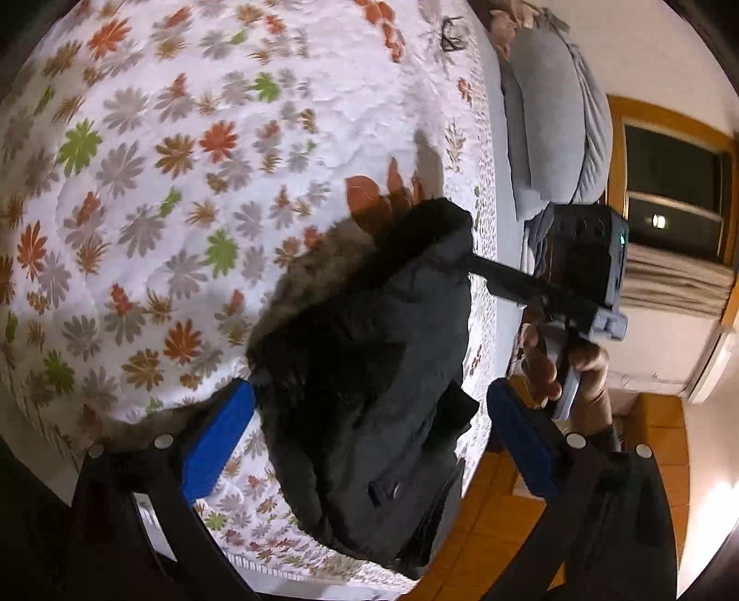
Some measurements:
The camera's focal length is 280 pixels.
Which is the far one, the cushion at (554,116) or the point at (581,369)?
cushion at (554,116)

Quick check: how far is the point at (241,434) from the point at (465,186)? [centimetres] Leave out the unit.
41.4

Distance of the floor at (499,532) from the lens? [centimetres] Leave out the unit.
133.9

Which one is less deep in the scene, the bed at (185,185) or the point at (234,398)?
bed at (185,185)

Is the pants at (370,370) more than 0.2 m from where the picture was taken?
no

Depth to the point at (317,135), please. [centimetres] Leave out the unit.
10.6

